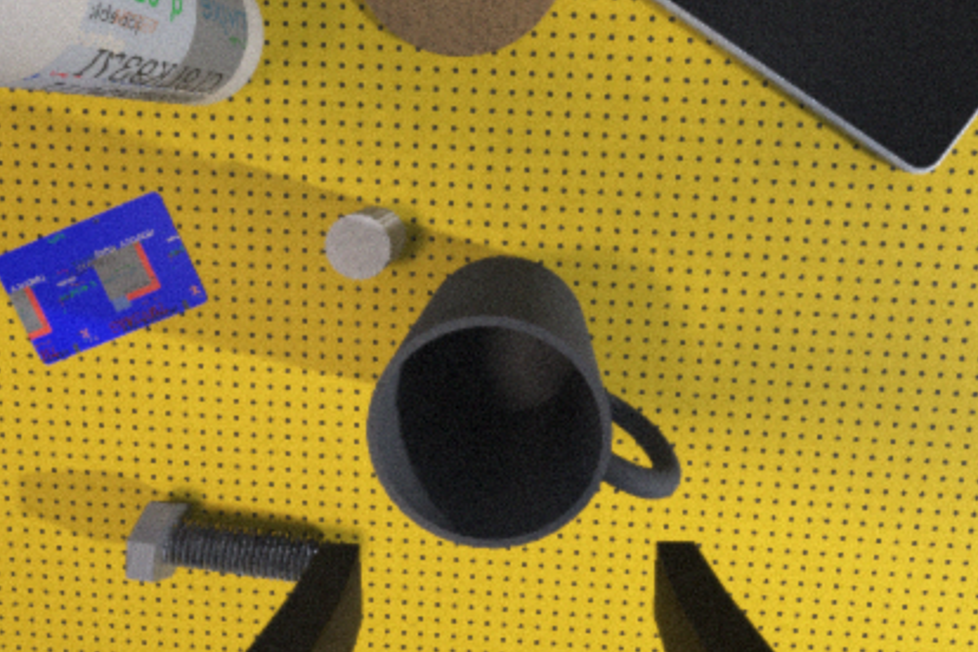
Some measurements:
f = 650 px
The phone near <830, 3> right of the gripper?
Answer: Yes.
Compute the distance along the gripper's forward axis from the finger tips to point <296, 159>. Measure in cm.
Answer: 14.9 cm.
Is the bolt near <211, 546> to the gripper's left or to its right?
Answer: Left.
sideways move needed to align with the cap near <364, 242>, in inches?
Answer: Left: 2.2 in.
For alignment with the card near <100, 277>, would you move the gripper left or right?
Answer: Left.
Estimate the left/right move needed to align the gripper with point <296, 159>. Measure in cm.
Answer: Left: 9.1 cm.
